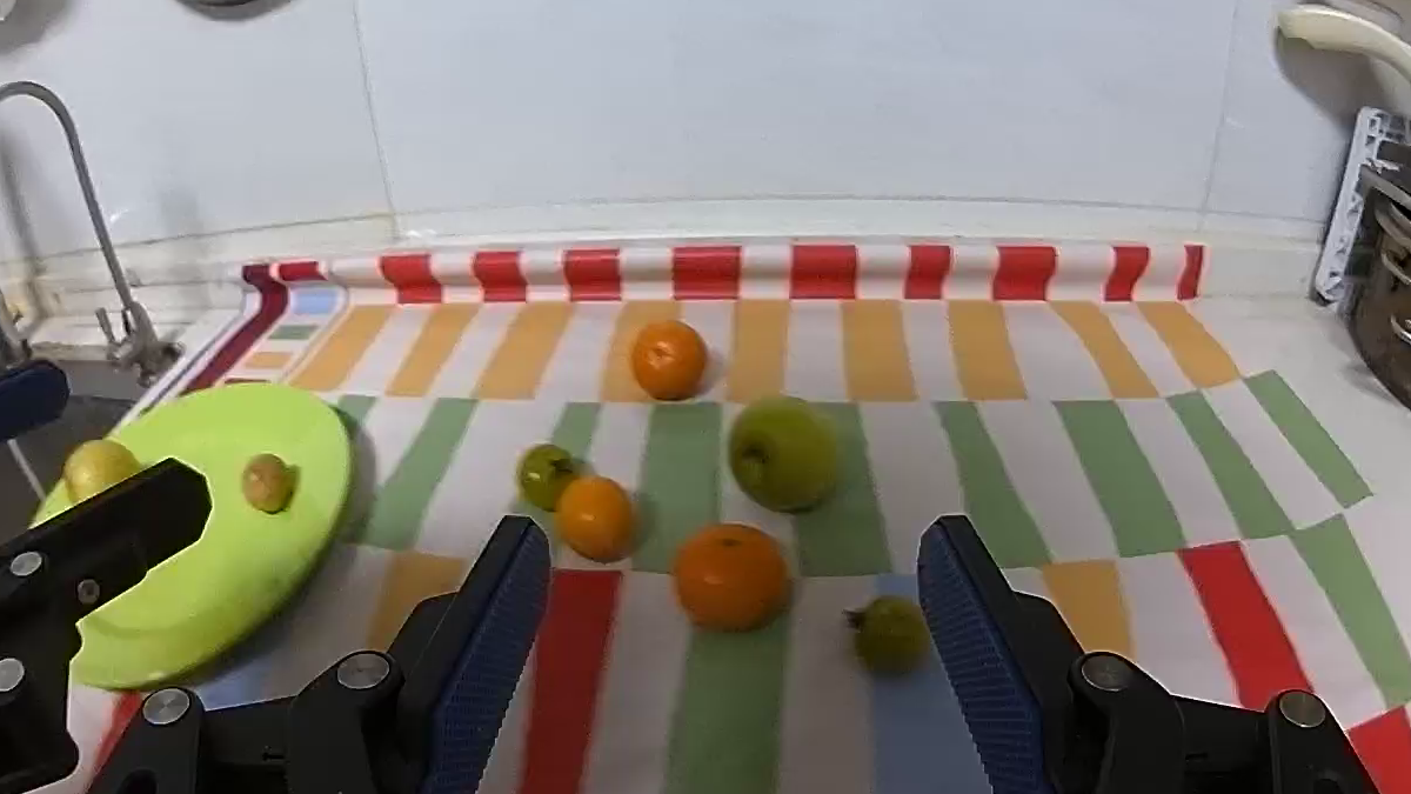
Prompt: Before the grasp: does the green apple located at [784, 454] fit within a 4.1 in grip aperture? Answer yes or no.
Response: Yes.

Prompt: Width of the orange located at [733, 576] please. I need it in inches.
Response: 1.6 in.

